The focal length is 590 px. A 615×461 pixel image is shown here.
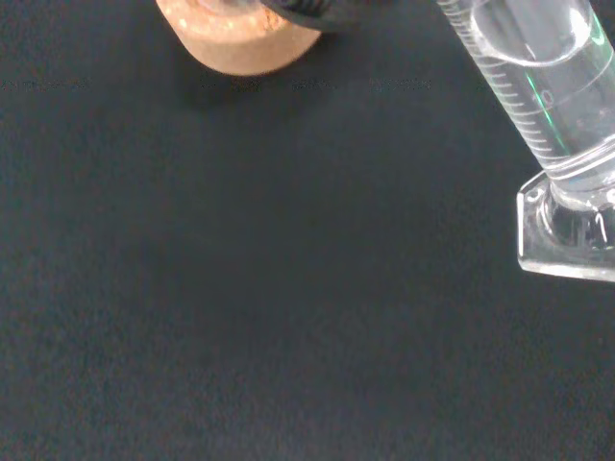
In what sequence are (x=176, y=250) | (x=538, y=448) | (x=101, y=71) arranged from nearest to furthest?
(x=538, y=448) < (x=176, y=250) < (x=101, y=71)

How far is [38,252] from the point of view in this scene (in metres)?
0.273

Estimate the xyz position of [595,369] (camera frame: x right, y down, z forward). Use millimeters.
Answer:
(112, 55, 234)

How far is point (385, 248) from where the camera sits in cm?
25.4

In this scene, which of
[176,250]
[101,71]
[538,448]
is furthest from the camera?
[101,71]

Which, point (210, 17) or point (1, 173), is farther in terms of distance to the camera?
point (1, 173)

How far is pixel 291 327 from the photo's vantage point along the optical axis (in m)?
0.252

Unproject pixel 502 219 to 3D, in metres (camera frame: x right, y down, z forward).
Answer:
(0.082, -0.005, 0.251)

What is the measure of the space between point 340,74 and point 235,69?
0.049 metres

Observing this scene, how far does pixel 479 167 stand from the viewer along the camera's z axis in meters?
0.256

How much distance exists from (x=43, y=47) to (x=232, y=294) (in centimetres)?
16.1

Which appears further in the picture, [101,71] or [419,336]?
[101,71]

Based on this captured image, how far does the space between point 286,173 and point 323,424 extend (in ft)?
0.360

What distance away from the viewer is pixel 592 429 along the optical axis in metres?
0.229

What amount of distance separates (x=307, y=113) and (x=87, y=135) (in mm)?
106

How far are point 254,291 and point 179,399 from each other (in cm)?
5.5

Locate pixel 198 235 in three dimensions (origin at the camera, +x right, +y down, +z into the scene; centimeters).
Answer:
(-5.1, 0.2, 26.5)

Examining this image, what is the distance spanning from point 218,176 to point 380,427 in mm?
131

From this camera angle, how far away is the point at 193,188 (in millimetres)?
271

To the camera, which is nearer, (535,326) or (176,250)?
(535,326)

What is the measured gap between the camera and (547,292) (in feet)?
0.795

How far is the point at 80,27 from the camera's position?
0.297m

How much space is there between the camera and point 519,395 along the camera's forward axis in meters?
0.235
